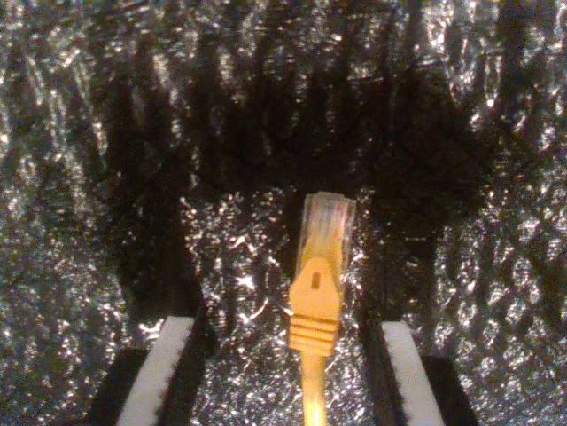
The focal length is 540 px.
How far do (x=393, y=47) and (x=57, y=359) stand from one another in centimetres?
11.3

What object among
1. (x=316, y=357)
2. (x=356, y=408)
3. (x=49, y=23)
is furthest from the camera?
(x=356, y=408)

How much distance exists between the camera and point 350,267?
0.440ft

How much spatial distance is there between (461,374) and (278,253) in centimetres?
6.4

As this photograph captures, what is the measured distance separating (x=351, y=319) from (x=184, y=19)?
0.083 metres

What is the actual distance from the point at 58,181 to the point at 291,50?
0.059 meters

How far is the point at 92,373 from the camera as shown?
5.65 inches

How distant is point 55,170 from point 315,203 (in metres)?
0.058

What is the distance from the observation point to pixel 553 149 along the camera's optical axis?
0.124 meters

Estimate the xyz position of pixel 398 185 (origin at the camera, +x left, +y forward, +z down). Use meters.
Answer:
(-0.025, 0.125, -0.006)

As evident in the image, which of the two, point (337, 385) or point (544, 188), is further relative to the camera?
point (337, 385)

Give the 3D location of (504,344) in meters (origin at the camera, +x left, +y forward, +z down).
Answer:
(-0.058, 0.147, 0.036)

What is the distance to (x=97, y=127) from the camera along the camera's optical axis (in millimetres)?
117

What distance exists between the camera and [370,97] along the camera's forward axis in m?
0.117

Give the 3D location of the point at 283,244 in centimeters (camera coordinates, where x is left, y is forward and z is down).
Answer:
(0.1, 13.1, 0.8)

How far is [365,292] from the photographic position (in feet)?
0.451

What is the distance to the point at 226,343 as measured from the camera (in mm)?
142

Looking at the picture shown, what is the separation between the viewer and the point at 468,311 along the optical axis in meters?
0.141

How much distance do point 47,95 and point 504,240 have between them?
110mm

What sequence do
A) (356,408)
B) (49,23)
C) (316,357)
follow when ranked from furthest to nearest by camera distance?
(356,408) > (316,357) > (49,23)

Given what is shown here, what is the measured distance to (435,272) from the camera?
0.136m

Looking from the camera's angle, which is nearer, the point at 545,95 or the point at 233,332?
the point at 545,95

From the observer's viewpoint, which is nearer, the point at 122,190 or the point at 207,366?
the point at 122,190
